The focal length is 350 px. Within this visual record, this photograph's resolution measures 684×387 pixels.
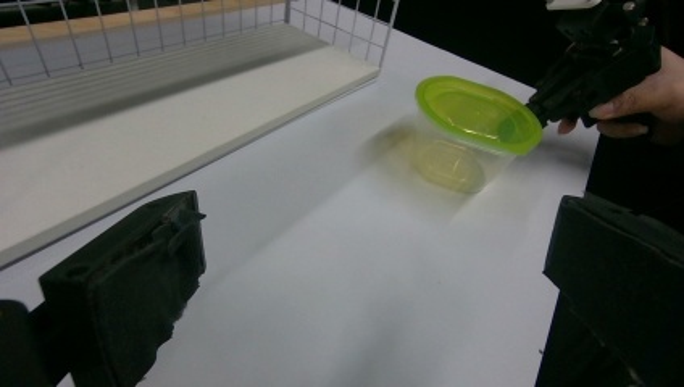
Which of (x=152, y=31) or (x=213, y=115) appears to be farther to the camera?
(x=152, y=31)

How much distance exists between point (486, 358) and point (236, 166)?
8.35 inches

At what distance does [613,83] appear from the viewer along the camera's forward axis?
11.32 inches

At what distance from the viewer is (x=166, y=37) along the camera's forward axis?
388 millimetres

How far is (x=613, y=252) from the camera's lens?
70 millimetres

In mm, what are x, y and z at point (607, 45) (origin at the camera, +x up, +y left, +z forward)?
(122, -219, 287)

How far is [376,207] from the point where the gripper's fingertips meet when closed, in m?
0.15

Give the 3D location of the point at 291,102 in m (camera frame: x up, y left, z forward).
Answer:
(0.085, 0.047, 0.326)

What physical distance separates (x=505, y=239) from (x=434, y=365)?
0.12 m

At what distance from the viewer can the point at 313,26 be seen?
0.52 m

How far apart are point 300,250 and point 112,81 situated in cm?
22.7

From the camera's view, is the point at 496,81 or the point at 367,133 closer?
the point at 367,133

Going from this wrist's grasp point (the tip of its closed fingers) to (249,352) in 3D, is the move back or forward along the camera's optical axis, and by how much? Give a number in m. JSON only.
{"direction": "forward", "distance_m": 0.061}

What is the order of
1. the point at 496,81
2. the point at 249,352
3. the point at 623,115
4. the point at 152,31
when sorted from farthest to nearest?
the point at 496,81 → the point at 152,31 → the point at 623,115 → the point at 249,352

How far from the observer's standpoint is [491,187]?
311 millimetres

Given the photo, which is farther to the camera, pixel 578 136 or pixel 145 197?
pixel 578 136

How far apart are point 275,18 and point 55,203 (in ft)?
1.37

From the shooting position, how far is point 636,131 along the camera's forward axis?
326 mm

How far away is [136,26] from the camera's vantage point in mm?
391

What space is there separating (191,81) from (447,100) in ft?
0.77

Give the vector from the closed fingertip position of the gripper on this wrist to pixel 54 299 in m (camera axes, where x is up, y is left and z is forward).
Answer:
(-0.009, 0.053, -0.061)

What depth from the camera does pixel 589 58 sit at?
298mm

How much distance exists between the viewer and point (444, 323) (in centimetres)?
20.7

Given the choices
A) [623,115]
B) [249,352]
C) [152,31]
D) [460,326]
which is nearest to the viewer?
[249,352]

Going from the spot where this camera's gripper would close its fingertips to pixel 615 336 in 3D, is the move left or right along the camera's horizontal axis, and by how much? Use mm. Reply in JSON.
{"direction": "right", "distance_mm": 45}

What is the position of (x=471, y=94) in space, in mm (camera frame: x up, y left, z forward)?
(90, -117, 315)

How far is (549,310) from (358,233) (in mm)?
134
